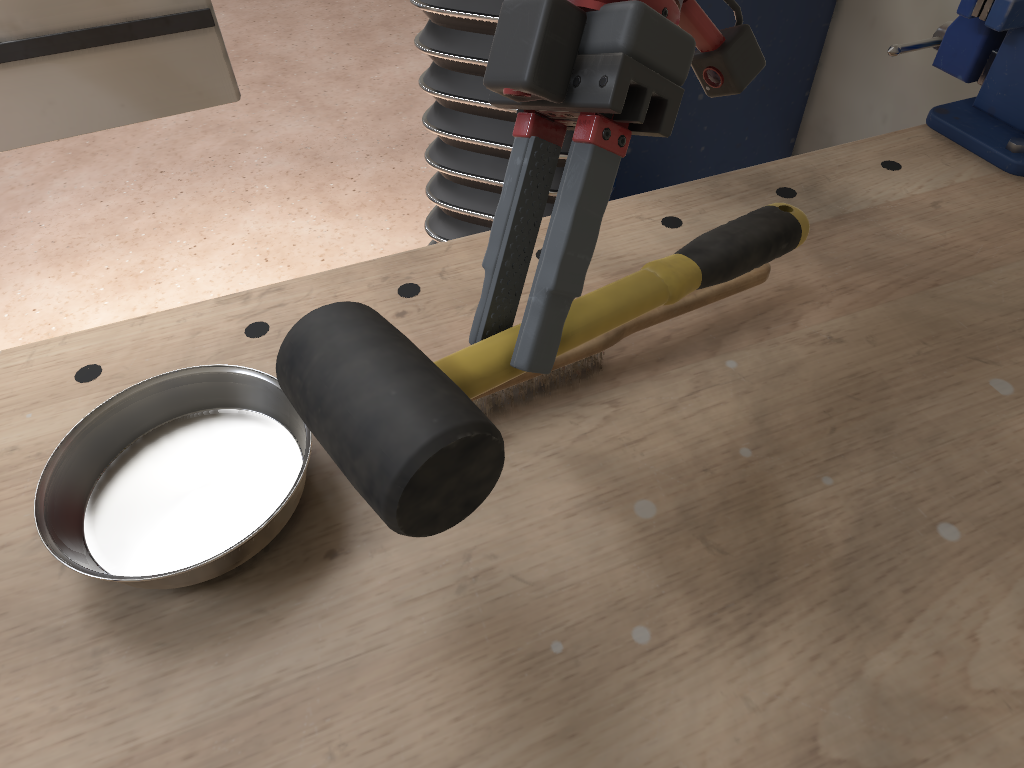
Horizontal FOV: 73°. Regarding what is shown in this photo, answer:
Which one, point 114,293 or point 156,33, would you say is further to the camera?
point 114,293

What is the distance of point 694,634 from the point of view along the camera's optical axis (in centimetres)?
35.9

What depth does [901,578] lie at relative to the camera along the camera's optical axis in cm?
37.7

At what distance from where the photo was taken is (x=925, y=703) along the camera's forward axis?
0.333 m

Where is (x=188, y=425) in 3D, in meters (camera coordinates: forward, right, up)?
(0.449, -0.210, -0.027)

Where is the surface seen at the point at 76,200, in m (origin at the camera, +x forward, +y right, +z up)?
(2.302, -1.449, 0.610)

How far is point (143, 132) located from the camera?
261.6 centimetres

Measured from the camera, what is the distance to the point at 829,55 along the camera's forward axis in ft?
4.572

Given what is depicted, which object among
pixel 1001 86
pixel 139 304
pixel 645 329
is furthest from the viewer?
pixel 139 304

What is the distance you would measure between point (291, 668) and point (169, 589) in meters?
0.089

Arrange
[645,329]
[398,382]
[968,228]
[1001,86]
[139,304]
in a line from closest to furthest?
1. [398,382]
2. [645,329]
3. [968,228]
4. [1001,86]
5. [139,304]

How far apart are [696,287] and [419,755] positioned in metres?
0.273

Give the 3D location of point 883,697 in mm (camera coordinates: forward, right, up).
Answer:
(335, 180, -152)

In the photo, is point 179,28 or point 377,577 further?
point 179,28

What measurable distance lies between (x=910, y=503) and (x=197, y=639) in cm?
40.8

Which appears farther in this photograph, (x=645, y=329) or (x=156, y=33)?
(x=156, y=33)

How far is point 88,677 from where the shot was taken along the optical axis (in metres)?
0.352

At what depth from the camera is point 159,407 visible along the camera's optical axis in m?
0.445

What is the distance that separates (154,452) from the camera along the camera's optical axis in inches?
17.09

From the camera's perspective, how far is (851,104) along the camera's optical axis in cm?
137.7

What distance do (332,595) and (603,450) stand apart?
0.184 metres

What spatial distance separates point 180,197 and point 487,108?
1591 millimetres

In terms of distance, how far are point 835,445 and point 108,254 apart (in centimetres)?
222.2
